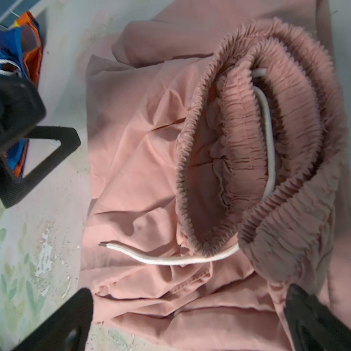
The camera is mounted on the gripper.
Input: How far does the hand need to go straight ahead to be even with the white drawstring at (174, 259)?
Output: 4.2 cm.
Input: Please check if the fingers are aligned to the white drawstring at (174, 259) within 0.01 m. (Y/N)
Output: N.
